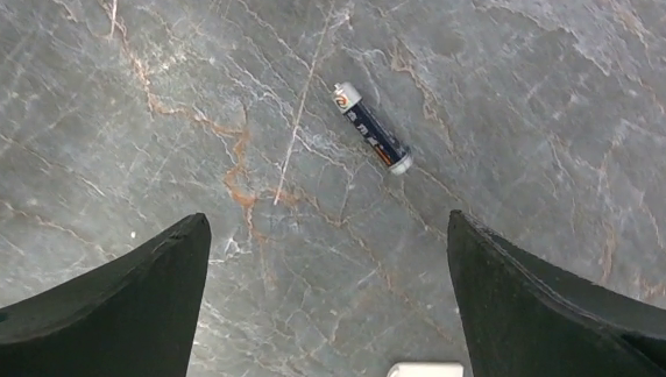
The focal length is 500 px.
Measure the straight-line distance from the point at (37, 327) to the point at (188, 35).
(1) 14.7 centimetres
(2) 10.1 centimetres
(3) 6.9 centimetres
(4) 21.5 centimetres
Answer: 1
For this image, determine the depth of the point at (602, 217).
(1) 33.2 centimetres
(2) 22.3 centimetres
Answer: 2
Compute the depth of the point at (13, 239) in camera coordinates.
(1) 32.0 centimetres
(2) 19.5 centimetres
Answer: 2
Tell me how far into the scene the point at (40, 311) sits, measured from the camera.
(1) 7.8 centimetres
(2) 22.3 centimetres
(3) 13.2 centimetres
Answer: 1
